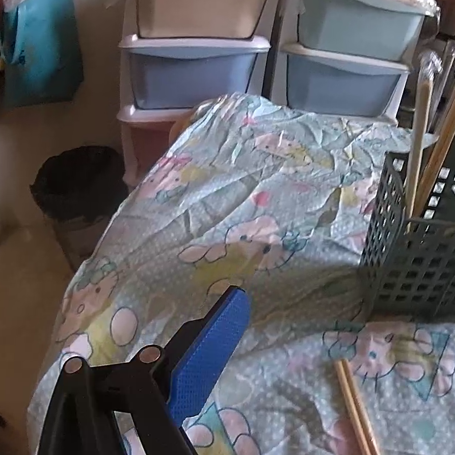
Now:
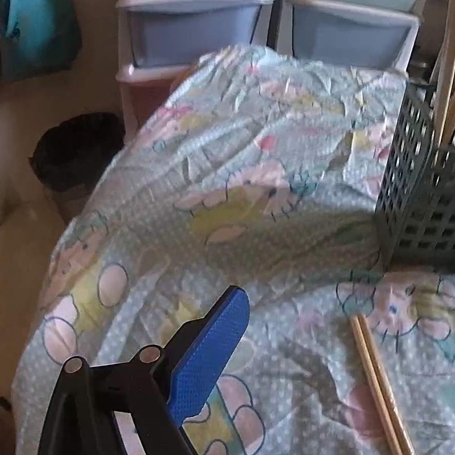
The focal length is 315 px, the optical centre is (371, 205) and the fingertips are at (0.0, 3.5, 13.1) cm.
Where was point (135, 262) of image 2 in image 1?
[144, 307]
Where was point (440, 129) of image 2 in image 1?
[411, 203]
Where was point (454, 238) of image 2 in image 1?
[428, 292]
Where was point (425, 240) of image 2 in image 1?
[402, 294]
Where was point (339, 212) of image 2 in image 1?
[326, 267]
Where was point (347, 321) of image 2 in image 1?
[332, 365]
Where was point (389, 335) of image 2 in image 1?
[369, 377]
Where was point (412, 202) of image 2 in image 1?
[389, 263]
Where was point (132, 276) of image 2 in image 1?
[142, 320]
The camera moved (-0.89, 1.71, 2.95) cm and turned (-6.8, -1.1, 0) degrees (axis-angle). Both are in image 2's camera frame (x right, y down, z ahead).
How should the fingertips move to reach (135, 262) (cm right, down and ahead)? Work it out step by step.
In image 1: (144, 307)
Lens distortion: too large to triangulate
Depth ~ 17.2 cm
Right of the camera ~ -16.6 cm
Down from the camera ~ 4.0 cm
From the fingertips = (right, down, depth) - fingertips = (-16.6, 4.0, 17.2) - (0.0, 3.5, 13.1) = (-16.6, 0.5, 4.1) cm
Is that point where the fingertips would close? no
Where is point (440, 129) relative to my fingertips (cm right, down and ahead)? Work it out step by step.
In image 1: (411, 203)
Lens distortion: too large to triangulate
Depth ~ 16.4 cm
Right of the camera ~ 3.7 cm
Down from the camera ~ -4.1 cm
From the fingertips = (right, down, depth) - fingertips = (3.7, -4.1, 16.4) - (0.0, 3.5, 13.1) = (3.7, -7.6, 3.3) cm
Is that point where the fingertips would close? no
